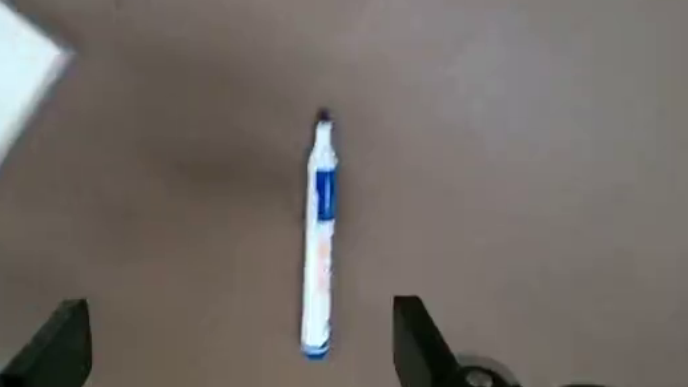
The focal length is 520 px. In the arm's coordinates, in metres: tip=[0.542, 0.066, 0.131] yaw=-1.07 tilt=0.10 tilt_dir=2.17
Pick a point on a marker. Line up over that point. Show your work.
Marker: pixel (317, 237)
Spot straight below the gripper: (283, 192)
Error right in the image: about 0.019 m
Error up in the image: about -0.022 m
Image right, in the arm's axes = (cos(yaw), sin(yaw)) = (cos(-1.07), sin(-1.07)) = (0.480, -0.877)
Image up, in the arm's axes = (-sin(yaw), cos(yaw)) = (0.877, 0.480)
Move = error right * image right + error up * image up = 0.019 * (0.480, -0.877) + (-0.022) * (0.877, 0.480) = (-0.010, -0.027) m
New position = tip + move = (0.542, 0.066) + (-0.010, -0.027) = (0.532, 0.039) m
Distance to move = sqrt((-0.010)^2 + (-0.027)^2) = 0.029 m
Lined up before moving (within 0.02 m)? 0.029 >= 0.02, so no
